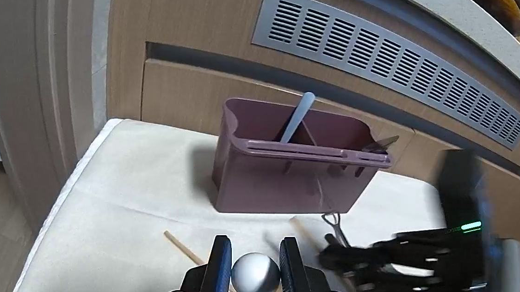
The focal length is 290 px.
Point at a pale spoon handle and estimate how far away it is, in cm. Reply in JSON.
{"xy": [299, 117], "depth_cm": 31.8}
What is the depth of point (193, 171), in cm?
34.8
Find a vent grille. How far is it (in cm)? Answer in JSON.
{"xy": [392, 59], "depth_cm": 34.4}
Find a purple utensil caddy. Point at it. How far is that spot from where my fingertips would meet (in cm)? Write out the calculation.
Where the fingertips would meet: at (253, 242), depth: about 13.1 cm
Purple utensil caddy: at (290, 174), depth: about 28.6 cm
Forward = object depth - fingertip depth = 28.6 - 13.1 = 15.5 cm
Right of the fingertips: about 3.7 cm
Down from the fingertips: about -2.8 cm
Straight-line distance = sqrt(forward^2 + right^2 + down^2) = sqrt(15.5^2 + 3.7^2 + (-2.8)^2) = 16.2 cm
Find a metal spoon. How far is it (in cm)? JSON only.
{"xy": [255, 276], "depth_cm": 10.3}
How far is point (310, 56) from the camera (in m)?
0.35
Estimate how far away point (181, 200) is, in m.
0.31
